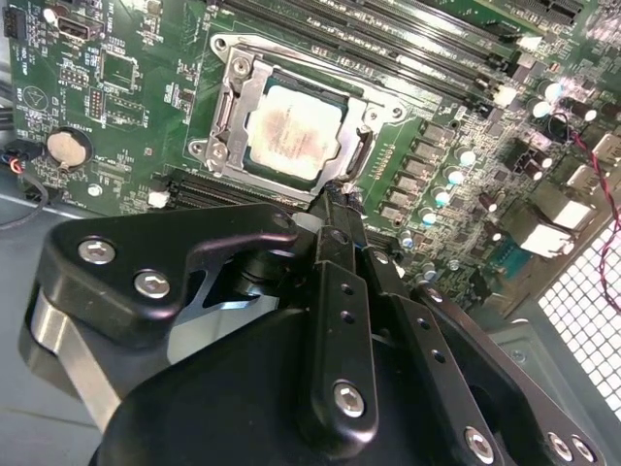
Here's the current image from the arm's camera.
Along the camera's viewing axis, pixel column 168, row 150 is 21.3 centimetres out.
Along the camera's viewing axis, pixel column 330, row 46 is 18.2 centimetres out.
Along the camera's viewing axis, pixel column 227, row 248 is 9.2 centimetres out.
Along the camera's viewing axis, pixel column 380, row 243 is 24.1 centimetres out.
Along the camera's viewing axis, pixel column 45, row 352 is 7.4 centimetres out.
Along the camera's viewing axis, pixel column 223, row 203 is 22.7 centimetres out.
